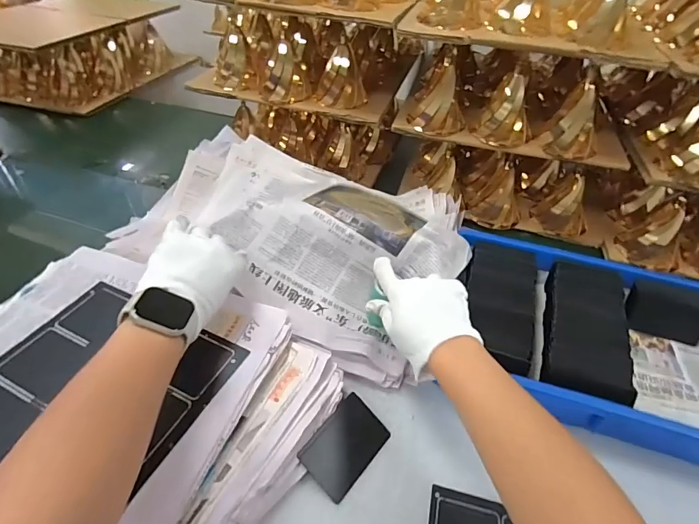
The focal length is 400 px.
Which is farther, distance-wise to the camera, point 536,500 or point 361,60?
point 361,60

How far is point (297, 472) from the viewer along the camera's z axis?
1.266 feet

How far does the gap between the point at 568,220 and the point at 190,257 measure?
1.952ft

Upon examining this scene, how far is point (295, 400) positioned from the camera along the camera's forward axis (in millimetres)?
402

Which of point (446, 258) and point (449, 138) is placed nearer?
point (446, 258)

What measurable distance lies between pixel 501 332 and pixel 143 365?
1.201 ft

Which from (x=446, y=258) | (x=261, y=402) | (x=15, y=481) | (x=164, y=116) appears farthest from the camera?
(x=164, y=116)

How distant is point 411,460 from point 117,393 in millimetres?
276

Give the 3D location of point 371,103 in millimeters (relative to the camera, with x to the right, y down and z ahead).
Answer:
(40, -281, 687)

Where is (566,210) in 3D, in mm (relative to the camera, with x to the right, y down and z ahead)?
(373, -90, 669)

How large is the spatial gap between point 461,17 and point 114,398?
1.994 ft

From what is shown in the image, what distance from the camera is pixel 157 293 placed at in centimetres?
34.1

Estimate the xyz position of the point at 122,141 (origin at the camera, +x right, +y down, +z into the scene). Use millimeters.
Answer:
(-516, -277, 919)

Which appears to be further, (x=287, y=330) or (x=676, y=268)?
(x=676, y=268)

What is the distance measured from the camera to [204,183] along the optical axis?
0.636 meters

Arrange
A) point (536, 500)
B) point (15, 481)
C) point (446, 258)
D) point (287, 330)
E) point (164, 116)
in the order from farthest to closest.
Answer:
point (164, 116)
point (446, 258)
point (287, 330)
point (536, 500)
point (15, 481)

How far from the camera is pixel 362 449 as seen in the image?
0.412 meters

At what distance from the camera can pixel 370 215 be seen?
0.531 meters

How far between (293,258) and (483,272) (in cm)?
25.6

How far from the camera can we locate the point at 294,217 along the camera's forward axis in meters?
0.529

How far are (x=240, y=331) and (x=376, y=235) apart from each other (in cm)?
20.8

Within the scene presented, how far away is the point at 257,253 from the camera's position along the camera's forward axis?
0.520 meters

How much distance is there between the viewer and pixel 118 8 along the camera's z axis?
1.115 m
